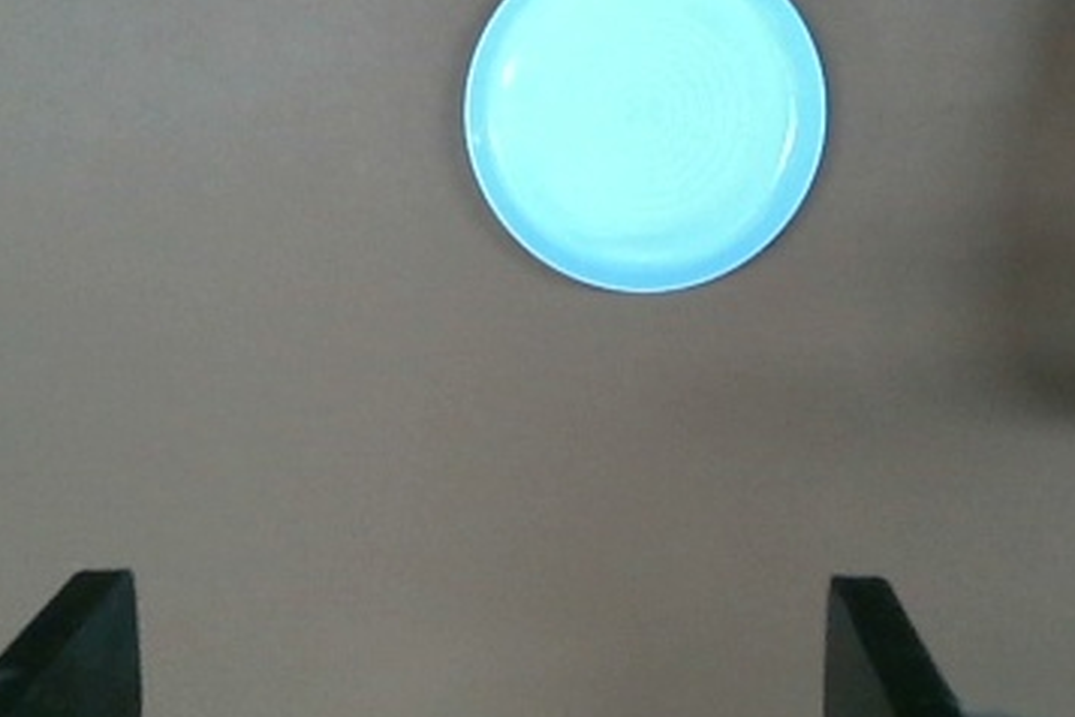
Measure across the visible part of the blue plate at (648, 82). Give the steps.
True size ≈ 18.5 cm
Opposite edges: (465, 111), (823, 111)
Size in the image = 823 − 465 = 358 px
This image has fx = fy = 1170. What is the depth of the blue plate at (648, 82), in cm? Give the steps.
Depth = focal length × true size / size in the image = 1170 × 18.5 / 358 = 60.5 cm
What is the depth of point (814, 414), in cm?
63.0
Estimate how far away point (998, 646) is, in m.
0.64
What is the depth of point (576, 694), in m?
0.64
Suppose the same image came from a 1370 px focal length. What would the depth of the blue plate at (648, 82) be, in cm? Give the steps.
Depth = focal length × true size / size in the image = 1370 × 18.5 / 358 = 70.8 cm
